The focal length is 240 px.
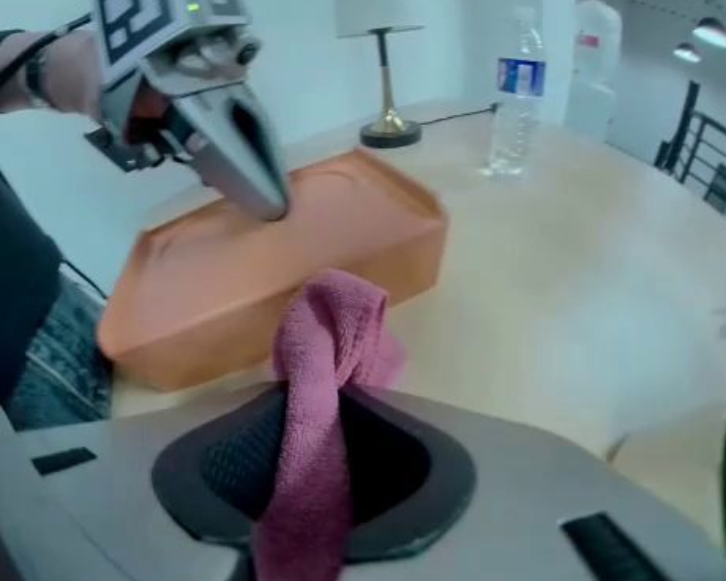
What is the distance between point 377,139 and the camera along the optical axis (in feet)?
1.34

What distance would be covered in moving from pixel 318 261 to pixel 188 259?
0.11 metres

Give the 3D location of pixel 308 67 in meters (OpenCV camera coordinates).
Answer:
(-0.112, -0.537, 0.421)

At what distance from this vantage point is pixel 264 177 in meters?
0.14

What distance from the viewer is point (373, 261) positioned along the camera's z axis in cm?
14.6

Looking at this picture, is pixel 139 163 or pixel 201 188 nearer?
pixel 139 163

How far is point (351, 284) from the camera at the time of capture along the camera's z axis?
11.0 cm

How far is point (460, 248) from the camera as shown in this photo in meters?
0.23

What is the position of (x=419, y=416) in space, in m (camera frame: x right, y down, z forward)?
(0.020, 0.044, 0.079)

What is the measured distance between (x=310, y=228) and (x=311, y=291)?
6.5 cm

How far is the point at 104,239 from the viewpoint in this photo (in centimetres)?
35.9

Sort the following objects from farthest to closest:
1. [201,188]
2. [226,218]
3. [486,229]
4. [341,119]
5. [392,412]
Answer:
[341,119] > [201,188] > [486,229] > [226,218] > [392,412]

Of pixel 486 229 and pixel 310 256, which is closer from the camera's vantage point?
pixel 310 256

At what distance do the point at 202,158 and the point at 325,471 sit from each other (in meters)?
0.17

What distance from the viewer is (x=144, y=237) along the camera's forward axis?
0.553 ft

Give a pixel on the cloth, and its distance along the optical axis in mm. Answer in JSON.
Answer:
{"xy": [325, 346], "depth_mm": 103}

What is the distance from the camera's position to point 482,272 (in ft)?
0.69

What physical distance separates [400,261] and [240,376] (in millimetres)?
145
